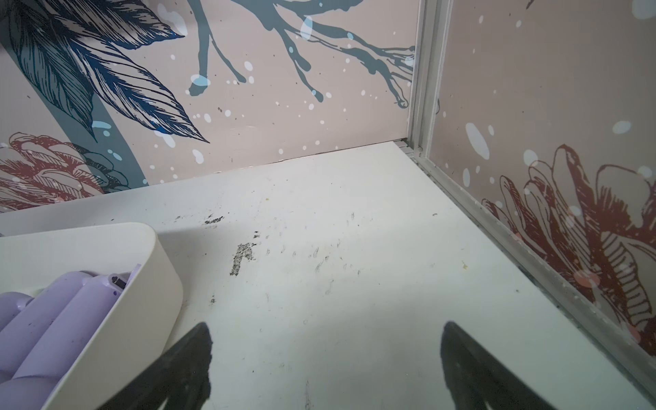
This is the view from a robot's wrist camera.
At what distance from the camera does the surface at column 357, row 94 appear? Tell me briefly.
Answer:
Looks like 45.3 centimetres.
Which sits further from the lens, the surface at column 310, row 210 or the surface at column 164, row 286? Answer in a sentence.
Answer:
The surface at column 310, row 210 is farther.
What's the straight distance from the surface at column 93, row 273 over to the surface at column 490, row 22? Tell me briefly.
Answer:
Best guess: 54.2 centimetres.
Seen from the camera, which is farther off, the surface at column 364, row 360 or the surface at column 490, row 22? Answer in a sentence.
Answer:
The surface at column 490, row 22 is further away.
distance camera the surface at column 395, row 160
Tell me briefly.
Answer:
41.3 centimetres from the camera.
What is the distance between the camera and the surface at column 93, row 273? Tell me briefly.
Answer:
24.4 centimetres, roughly.
